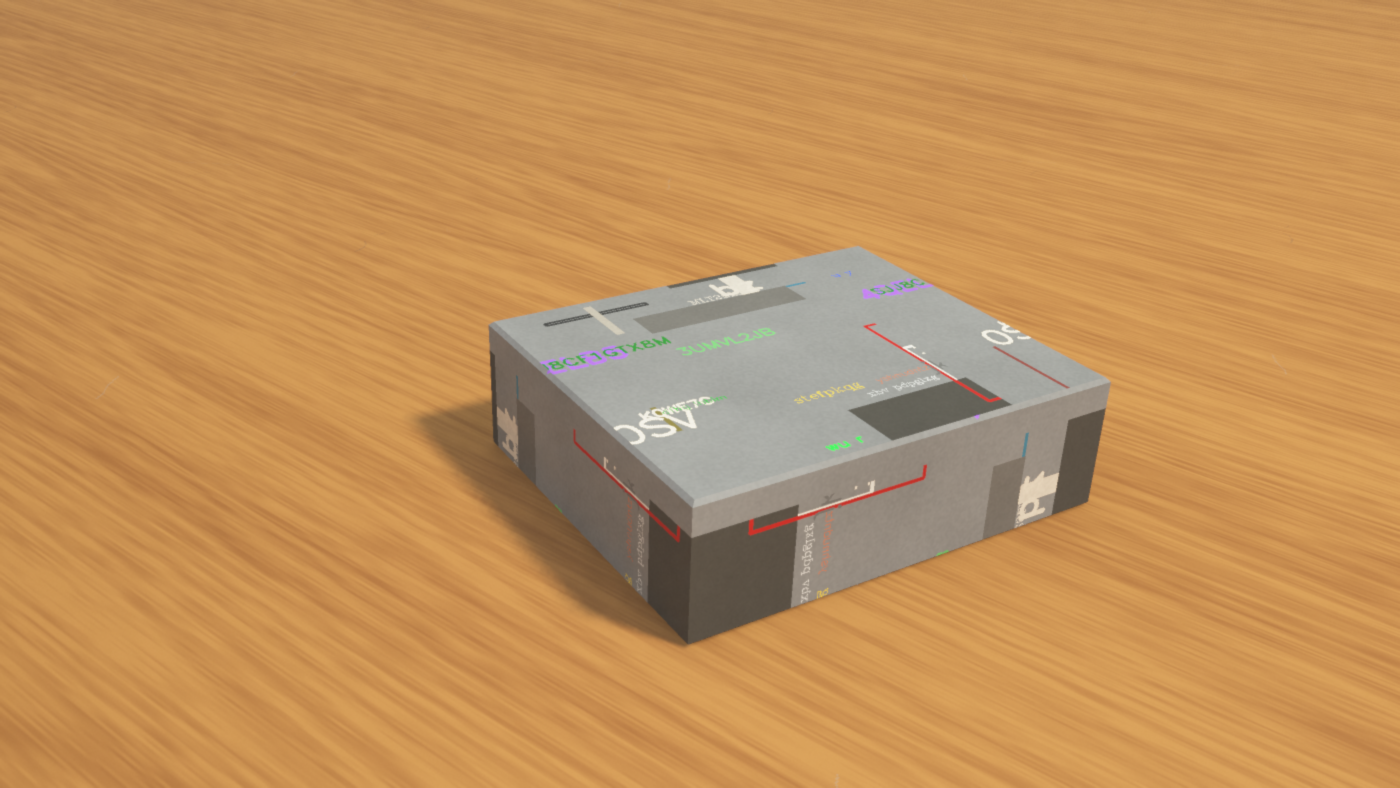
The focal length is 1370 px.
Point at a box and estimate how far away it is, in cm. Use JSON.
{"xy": [788, 430], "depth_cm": 22.5}
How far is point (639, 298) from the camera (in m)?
0.271
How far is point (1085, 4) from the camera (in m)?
0.685
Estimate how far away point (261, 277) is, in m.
0.343
